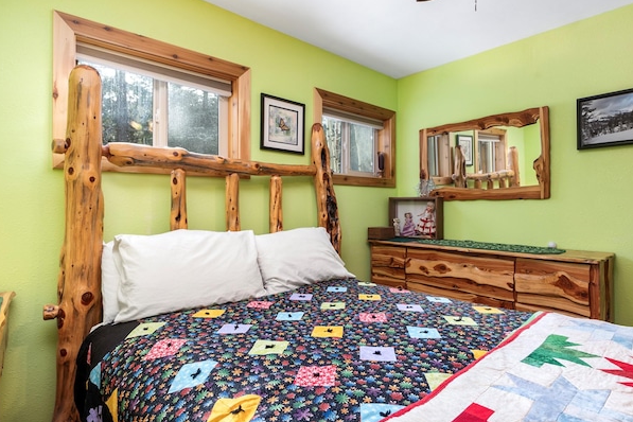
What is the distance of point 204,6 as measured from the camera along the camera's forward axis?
2.14 m

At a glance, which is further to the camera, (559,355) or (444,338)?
(444,338)

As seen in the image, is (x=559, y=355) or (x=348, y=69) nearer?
(x=559, y=355)

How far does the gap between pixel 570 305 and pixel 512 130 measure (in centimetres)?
136

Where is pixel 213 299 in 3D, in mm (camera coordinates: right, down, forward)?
(-487, 419, 1635)

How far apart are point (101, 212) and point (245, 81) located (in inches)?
49.0

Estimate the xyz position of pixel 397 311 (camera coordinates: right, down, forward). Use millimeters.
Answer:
(361, 446, 1515)

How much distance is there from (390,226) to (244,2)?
2193 mm

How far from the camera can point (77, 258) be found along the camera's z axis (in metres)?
1.57

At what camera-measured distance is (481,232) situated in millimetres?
2832

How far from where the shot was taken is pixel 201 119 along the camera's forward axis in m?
2.29

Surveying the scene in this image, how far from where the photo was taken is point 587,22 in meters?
2.26

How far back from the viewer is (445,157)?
10.0ft

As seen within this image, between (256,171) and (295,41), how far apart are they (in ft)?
3.72

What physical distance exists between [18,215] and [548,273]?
2.85m

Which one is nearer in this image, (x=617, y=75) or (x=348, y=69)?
(x=617, y=75)

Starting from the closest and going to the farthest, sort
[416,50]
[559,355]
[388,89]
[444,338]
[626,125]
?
[559,355]
[444,338]
[626,125]
[416,50]
[388,89]

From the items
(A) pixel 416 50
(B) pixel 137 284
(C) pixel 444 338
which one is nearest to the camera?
(C) pixel 444 338

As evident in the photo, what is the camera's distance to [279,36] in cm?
252

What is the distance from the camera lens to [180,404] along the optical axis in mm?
857

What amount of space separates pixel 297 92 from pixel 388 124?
3.74 ft

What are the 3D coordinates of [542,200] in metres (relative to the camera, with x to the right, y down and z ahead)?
(1.69, -0.08, 2.49)

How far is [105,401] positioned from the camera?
3.72ft
